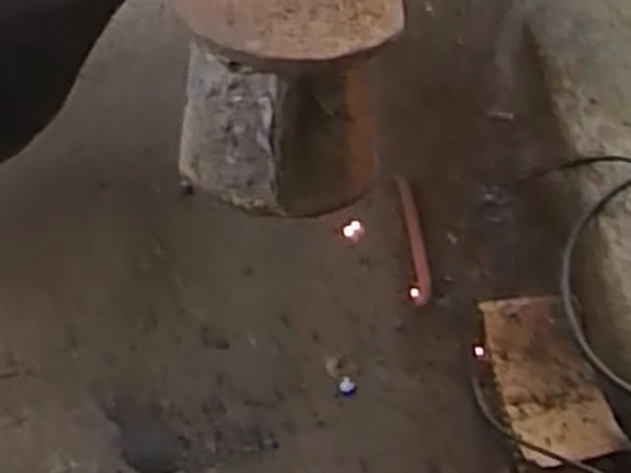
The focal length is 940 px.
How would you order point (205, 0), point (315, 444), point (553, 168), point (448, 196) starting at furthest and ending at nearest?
point (448, 196) → point (553, 168) → point (315, 444) → point (205, 0)

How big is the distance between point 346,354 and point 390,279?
0.305 feet

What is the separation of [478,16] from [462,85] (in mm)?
132

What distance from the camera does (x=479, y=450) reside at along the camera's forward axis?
29.21 inches

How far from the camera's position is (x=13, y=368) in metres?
0.798

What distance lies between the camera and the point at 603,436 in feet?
2.352

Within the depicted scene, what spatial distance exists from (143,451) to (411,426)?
0.212 metres

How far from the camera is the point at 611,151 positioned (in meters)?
0.830

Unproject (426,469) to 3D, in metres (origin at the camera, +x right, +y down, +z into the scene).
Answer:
(0.086, 0.179, 0.732)

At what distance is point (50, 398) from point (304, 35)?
16.79 inches

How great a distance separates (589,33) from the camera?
930mm

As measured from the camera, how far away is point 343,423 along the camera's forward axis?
2.506 ft

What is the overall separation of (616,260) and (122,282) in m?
0.428

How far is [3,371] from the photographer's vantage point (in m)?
0.797

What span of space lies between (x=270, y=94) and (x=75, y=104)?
43.4cm

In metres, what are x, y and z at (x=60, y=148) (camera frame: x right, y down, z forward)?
(-0.256, -0.089, 0.950)

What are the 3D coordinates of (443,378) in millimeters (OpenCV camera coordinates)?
(108, 119, 791)

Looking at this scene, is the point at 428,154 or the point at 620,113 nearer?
the point at 620,113

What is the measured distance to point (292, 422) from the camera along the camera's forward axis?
2.508 ft

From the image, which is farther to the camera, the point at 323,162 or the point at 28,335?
the point at 28,335

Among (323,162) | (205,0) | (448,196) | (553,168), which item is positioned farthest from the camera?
(448,196)

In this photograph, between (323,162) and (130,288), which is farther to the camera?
(130,288)

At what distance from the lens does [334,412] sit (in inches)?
30.34
